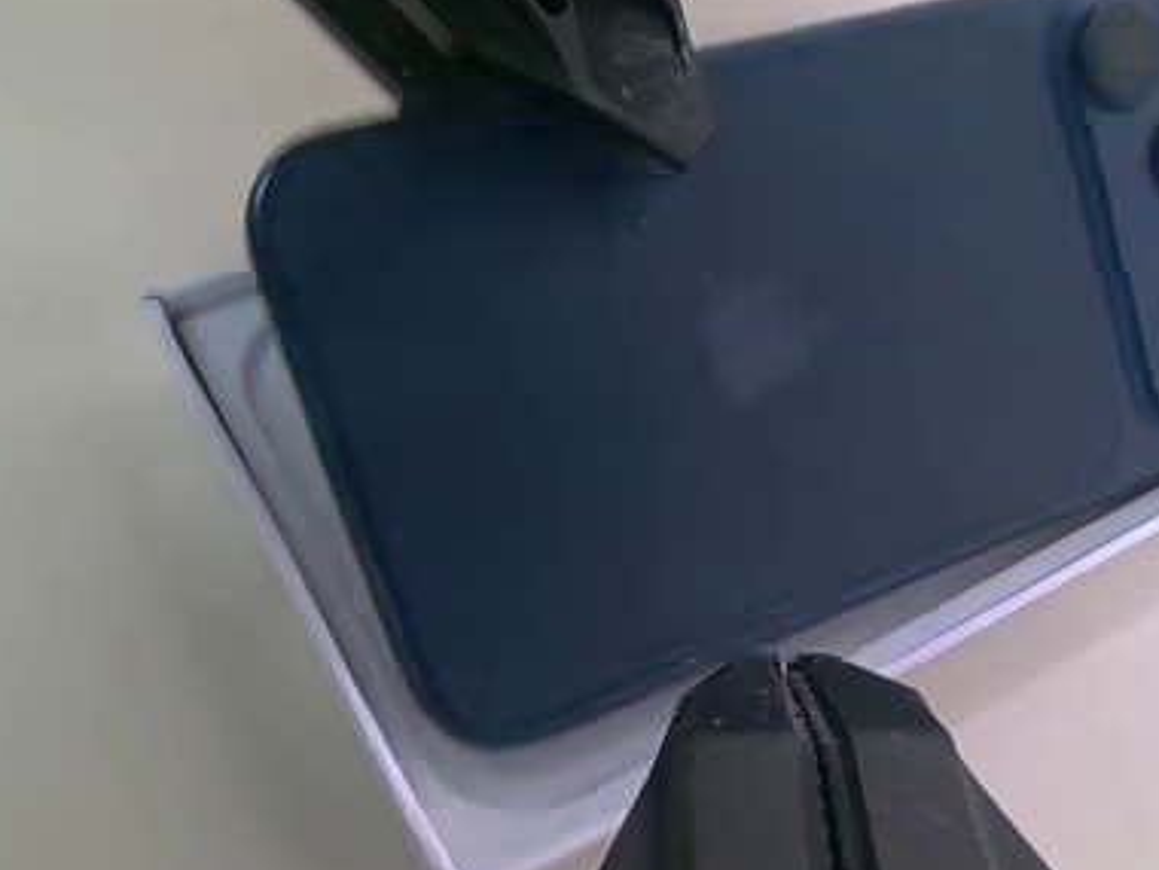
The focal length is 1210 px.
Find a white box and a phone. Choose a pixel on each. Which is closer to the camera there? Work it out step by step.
White box: at (495, 813), depth ≈ 14.7 cm
Phone: at (971, 279), depth ≈ 17.7 cm
Comparison: 14.7 < 17.7
Closer to the camera: white box
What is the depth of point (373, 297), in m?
0.14
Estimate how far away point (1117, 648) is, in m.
0.20
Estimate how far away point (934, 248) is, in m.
0.17
